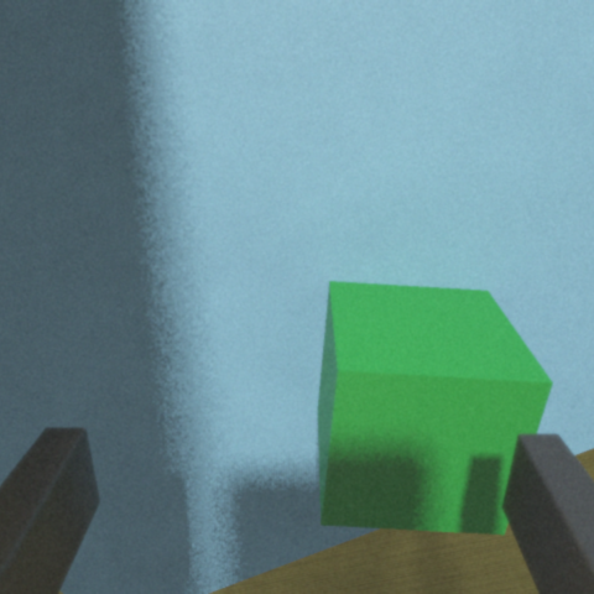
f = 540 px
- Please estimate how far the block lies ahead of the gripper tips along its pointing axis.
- 23 millimeters
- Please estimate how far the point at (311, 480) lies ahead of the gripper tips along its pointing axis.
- 73 millimeters
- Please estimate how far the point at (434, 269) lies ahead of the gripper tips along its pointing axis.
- 71 millimeters
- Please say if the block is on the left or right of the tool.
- right
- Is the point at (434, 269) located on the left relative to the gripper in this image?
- nope
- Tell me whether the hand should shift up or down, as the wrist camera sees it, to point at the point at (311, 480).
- down
